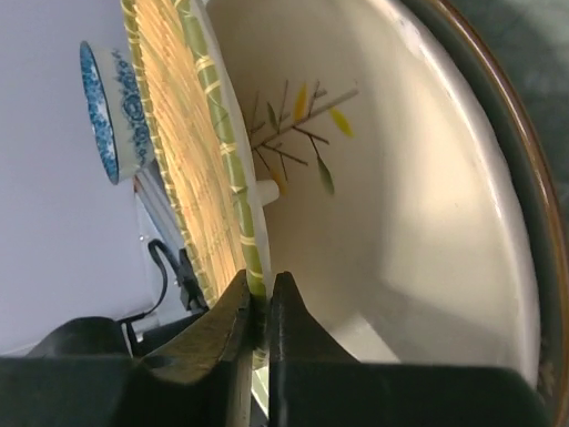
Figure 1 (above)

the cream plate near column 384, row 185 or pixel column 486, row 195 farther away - The cream plate near column 384, row 185
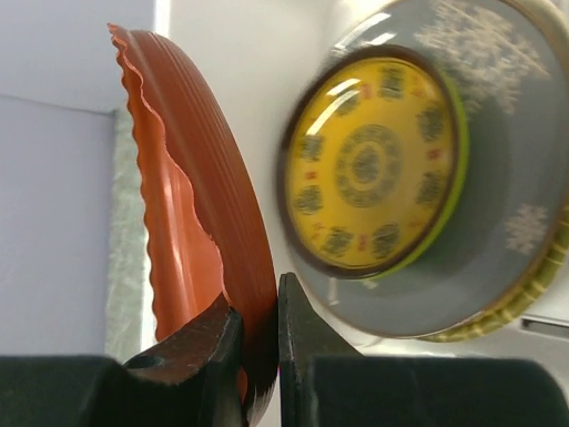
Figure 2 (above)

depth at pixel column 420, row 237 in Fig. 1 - 115 mm
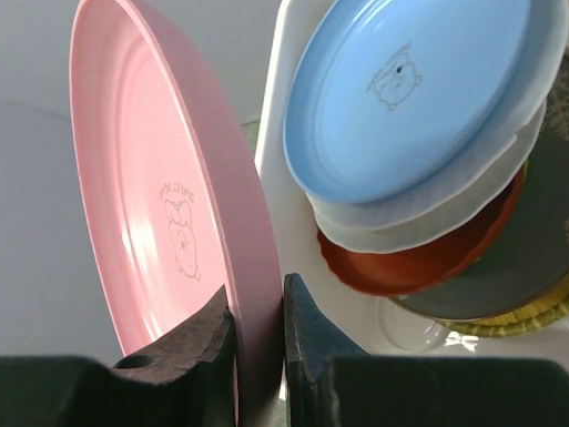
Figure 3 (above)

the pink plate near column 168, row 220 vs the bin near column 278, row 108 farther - The bin
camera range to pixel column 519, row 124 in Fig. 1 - 87 mm
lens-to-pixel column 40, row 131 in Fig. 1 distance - 482 mm
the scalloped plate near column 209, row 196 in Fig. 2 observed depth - 104 mm
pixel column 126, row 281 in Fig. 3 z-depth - 253 mm
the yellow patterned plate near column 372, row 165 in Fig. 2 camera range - 287 mm
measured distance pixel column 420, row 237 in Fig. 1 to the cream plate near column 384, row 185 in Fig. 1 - 18 mm
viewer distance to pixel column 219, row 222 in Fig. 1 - 204 mm
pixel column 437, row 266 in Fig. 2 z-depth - 243 mm
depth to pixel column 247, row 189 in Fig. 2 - 114 mm
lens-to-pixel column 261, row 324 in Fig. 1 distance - 115 mm
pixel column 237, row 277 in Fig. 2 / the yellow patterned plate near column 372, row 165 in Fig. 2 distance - 200 mm
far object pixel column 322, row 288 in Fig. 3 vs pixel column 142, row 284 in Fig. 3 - Pixel column 322, row 288 in Fig. 3
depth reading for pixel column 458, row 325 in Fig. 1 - 110 mm
